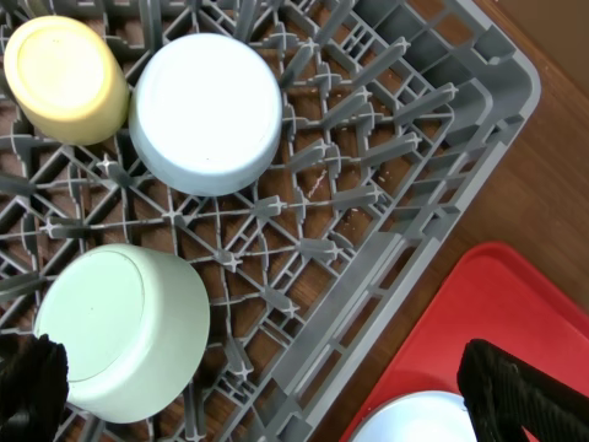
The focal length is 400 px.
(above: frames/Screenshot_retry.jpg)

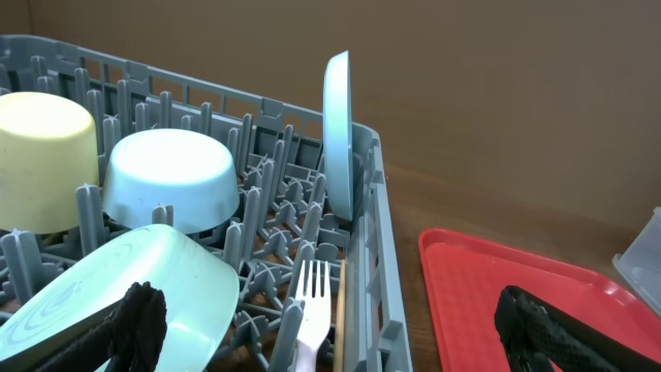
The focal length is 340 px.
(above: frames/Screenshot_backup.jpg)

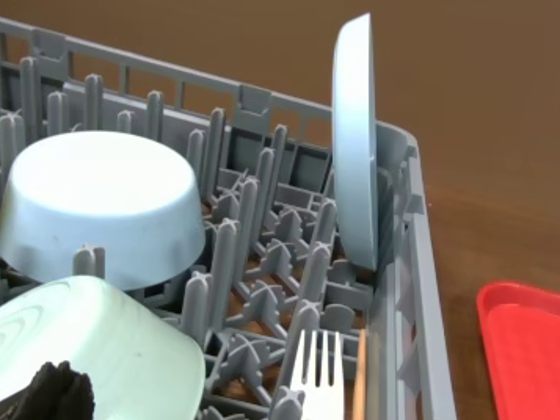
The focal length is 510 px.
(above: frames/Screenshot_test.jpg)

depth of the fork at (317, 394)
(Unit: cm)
22.0
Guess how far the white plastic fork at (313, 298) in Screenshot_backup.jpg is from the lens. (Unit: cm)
22.3
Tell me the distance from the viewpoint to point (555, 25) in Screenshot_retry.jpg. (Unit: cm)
45.9
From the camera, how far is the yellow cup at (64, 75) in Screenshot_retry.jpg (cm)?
21.1
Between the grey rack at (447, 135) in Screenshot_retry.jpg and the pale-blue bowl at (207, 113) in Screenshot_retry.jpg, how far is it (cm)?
24.8
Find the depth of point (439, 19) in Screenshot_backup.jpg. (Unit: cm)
51.3
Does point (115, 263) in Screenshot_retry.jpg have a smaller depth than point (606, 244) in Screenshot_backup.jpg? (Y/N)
Y
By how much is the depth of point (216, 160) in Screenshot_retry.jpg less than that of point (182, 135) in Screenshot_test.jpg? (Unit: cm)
22.5
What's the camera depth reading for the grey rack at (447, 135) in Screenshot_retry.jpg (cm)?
40.1
